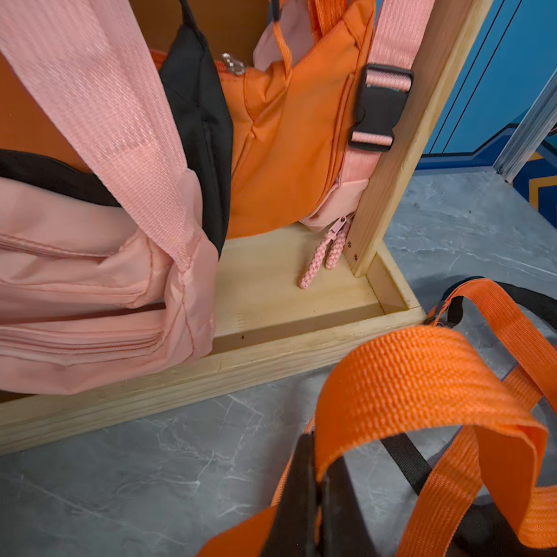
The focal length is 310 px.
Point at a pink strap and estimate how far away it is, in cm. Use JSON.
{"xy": [74, 47], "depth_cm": 12.8}
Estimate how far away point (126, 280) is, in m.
0.195
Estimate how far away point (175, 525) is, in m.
0.233
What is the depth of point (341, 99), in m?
0.266
